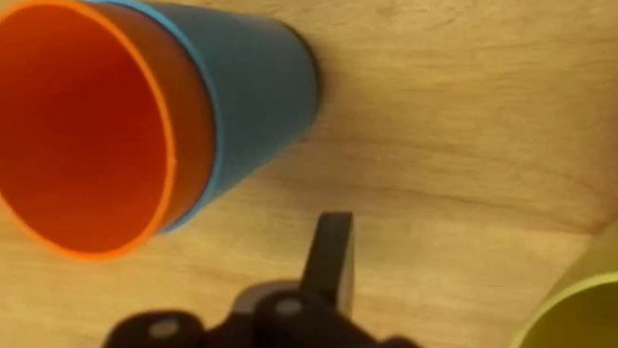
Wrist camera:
1. how far is the red cup at x=70, y=125 from the blue cup at x=261, y=76 in real life
Report lengths in meters.
0.069 m
2. What is the distance between the camera and the surface at x=233, y=251 (meters)?
0.333 m
3. Camera-wise, the surface at x=395, y=212 or the blue cup at x=261, y=76, which is closer?
The blue cup at x=261, y=76
4. More than 0.4 m between the camera and the red cup at x=70, y=125? Yes or no?
No
5. What's the camera depth reading for the surface at x=240, y=276 (meters)?
0.335 m
6. Range to the surface at x=206, y=102 (meters)?
0.209 m
7. is the surface at x=586, y=261 behind the surface at x=240, y=45 depth-wise
Yes or no?
No
8. Checking: how far is the surface at x=535, y=132 from my camera right now (meters)?
0.250 m
